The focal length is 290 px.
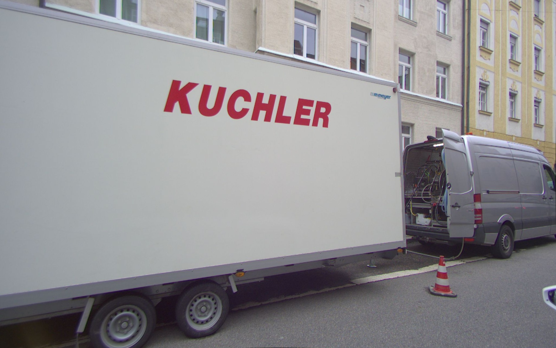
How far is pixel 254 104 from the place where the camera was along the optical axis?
315 centimetres

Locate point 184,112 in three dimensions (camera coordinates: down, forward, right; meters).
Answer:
(-0.60, 2.80, -0.94)

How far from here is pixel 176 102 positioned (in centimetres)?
278

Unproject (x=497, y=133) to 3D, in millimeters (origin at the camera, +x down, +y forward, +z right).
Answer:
(-2710, 18763, 14327)

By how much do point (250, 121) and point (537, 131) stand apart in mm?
27205

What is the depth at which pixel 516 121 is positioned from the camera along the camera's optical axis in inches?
792

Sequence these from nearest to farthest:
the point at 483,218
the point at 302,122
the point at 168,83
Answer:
1. the point at 168,83
2. the point at 302,122
3. the point at 483,218

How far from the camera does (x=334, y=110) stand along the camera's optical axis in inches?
144

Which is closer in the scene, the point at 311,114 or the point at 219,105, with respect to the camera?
the point at 219,105

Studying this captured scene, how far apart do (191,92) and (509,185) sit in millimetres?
7088

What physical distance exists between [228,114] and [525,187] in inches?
301

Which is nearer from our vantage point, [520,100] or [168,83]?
[168,83]

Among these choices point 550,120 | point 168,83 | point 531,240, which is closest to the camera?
point 168,83

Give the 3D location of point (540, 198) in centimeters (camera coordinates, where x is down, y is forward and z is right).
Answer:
(55, 726, 662)

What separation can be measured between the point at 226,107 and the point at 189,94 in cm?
38

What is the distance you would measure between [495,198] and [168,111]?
255 inches

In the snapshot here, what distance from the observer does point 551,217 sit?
7.55m

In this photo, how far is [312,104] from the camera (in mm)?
3509

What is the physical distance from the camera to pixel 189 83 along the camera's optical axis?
2.85m

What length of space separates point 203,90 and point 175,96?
30cm

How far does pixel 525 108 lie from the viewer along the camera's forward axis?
20.7m

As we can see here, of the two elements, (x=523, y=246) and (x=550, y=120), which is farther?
(x=550, y=120)

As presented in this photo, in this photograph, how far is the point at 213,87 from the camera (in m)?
2.95
